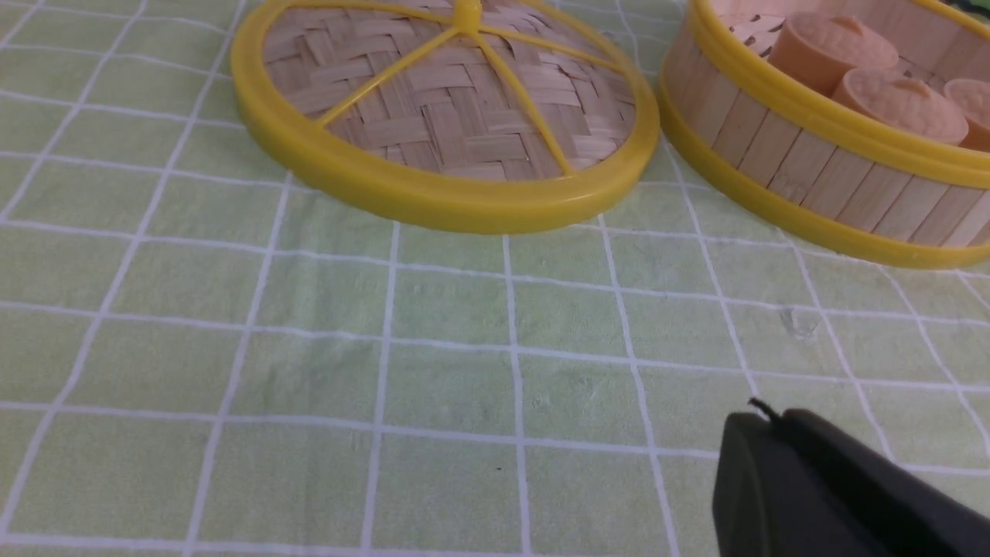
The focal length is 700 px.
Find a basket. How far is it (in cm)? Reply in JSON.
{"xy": [459, 111], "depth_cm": 31.7}
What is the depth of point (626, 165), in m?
0.34
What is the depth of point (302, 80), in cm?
31.6
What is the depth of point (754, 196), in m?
0.35
